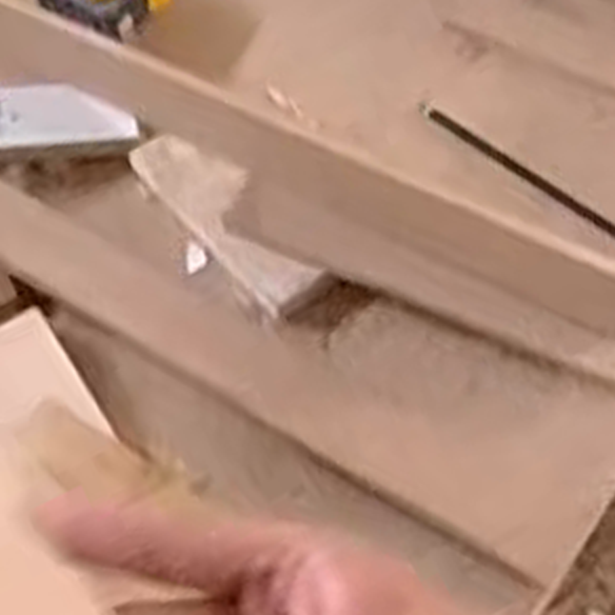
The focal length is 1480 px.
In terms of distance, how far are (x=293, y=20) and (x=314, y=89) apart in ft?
0.209

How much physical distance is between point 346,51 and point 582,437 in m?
0.317

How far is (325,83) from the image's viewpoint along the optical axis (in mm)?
965

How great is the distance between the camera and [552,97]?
957mm

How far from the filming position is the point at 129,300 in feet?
2.849

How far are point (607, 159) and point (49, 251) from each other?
0.348m

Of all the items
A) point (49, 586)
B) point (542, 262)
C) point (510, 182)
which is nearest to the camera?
point (49, 586)

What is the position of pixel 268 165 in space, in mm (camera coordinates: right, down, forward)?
(-23, -85, 878)

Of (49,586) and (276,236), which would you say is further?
(276,236)

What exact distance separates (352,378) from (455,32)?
0.910ft

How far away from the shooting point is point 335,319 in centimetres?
86.7

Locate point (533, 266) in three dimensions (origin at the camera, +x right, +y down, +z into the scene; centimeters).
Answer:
(12.3, -2.3, 80.6)

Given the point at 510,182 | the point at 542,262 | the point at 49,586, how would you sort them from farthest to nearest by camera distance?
the point at 510,182, the point at 542,262, the point at 49,586

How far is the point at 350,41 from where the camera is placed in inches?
38.83

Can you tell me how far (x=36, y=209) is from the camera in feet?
2.979

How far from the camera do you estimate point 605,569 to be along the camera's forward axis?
60.36 inches

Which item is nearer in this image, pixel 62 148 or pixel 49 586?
pixel 49 586

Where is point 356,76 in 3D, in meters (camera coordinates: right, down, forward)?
(0.033, -0.152, 0.970)

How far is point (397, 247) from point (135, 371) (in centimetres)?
16.4

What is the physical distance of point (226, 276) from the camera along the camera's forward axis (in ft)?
2.905

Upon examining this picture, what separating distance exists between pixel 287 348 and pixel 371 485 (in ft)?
0.319

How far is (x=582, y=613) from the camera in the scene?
4.981 feet
